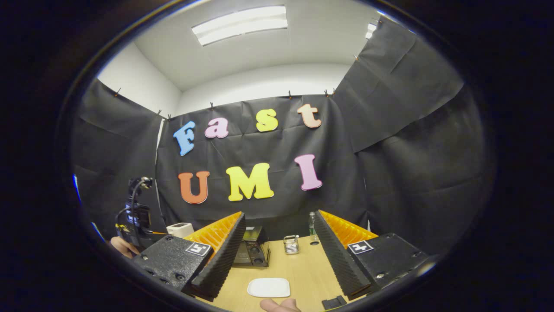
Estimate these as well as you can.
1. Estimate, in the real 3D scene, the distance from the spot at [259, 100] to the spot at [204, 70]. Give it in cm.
Best guess: 181 cm.
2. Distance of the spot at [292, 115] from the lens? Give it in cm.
Roughly 128 cm.
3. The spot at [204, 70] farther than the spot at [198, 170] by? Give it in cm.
79 cm behind.
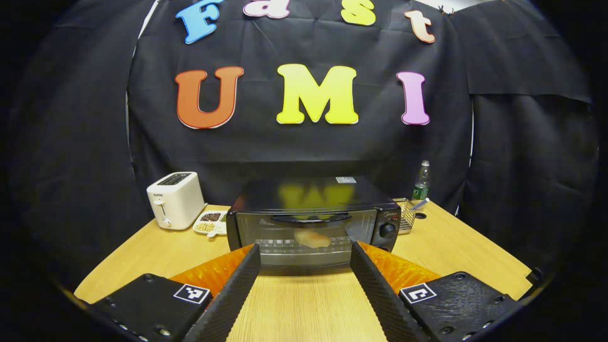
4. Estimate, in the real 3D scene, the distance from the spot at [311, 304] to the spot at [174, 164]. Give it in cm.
Best guess: 75 cm.
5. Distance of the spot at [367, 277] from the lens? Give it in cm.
Roughly 10 cm.
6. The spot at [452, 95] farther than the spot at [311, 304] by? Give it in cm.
43 cm behind.
